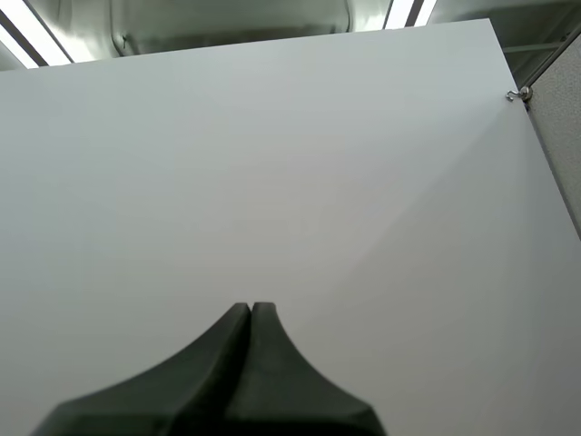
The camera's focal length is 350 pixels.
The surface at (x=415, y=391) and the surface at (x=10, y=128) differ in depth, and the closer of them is the surface at (x=415, y=391).
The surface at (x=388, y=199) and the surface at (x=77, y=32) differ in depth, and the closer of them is the surface at (x=388, y=199).
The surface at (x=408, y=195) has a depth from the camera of 47.9 cm.
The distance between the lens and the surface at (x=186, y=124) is 51.0 cm.
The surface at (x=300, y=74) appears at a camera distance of 53.9 cm.
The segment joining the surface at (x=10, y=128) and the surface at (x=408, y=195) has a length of 57.9 cm.
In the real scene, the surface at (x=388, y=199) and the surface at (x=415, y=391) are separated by 23.9 cm, point to point.
